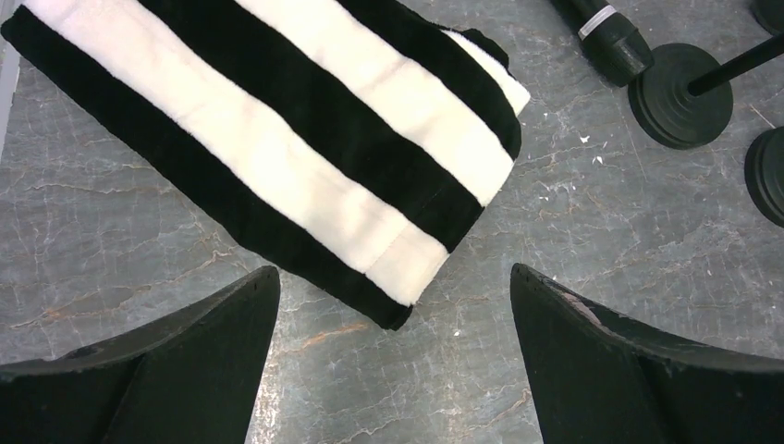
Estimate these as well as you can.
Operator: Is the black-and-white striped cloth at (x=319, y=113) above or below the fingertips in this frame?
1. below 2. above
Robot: 2.
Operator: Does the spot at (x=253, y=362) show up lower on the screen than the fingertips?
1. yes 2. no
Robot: 1.
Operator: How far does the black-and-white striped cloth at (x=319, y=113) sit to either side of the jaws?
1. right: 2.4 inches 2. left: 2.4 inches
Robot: 2.
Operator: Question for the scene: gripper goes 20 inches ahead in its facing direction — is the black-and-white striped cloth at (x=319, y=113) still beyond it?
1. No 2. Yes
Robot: 1.
